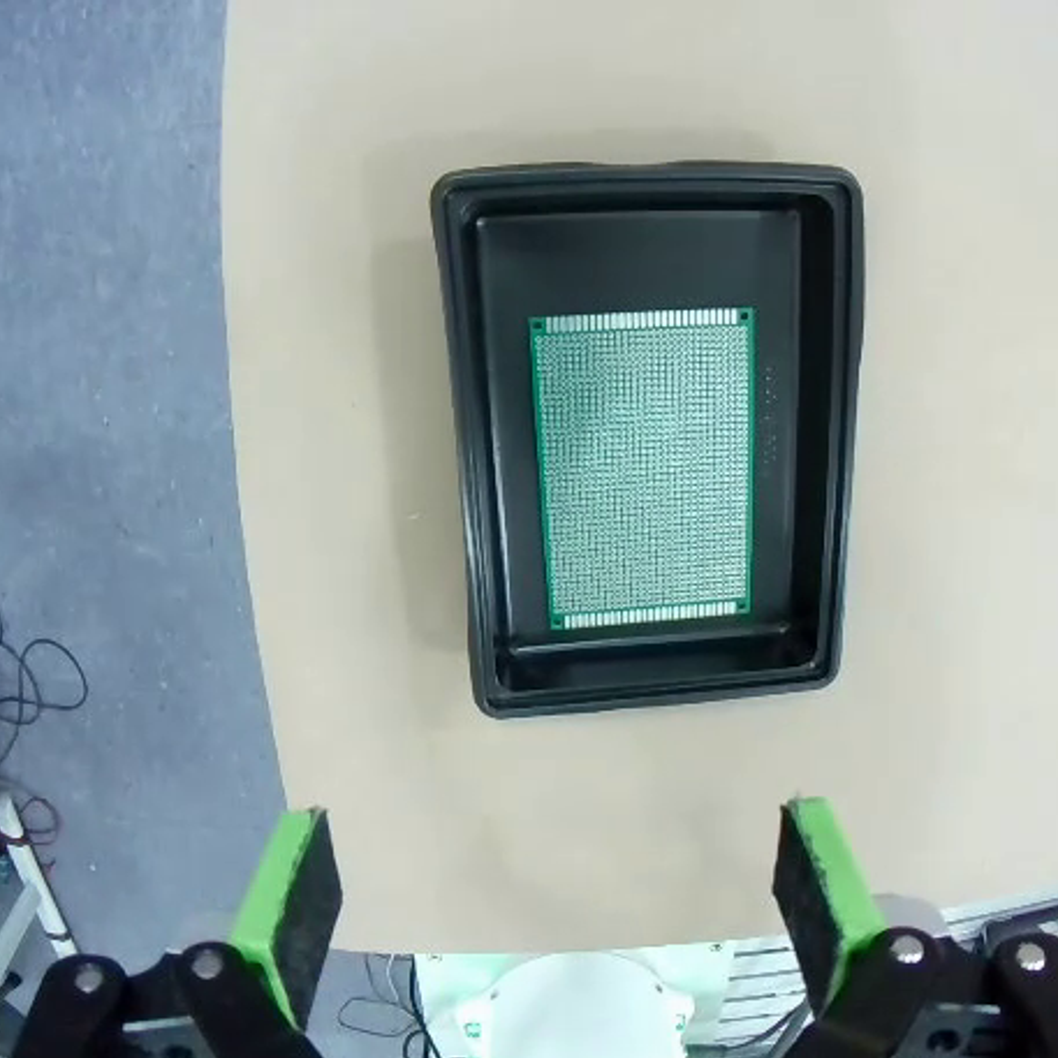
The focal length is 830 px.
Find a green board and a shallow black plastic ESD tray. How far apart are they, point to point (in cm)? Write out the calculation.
Green board: at (644, 394), depth ~ 29.0 cm
Shallow black plastic ESD tray: at (538, 241), depth ~ 26.7 cm
Gap in the image plane ~ 6.1 cm
Depth gap = 29.0 - 26.7 = 2.3 cm
Total distance = sqrt(gap in the image plane**2 + depth gap**2) = sqrt(6.1**2 + 2.3**2) = 6.5 cm
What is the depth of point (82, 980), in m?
0.090
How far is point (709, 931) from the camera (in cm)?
39.6
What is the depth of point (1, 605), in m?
1.226
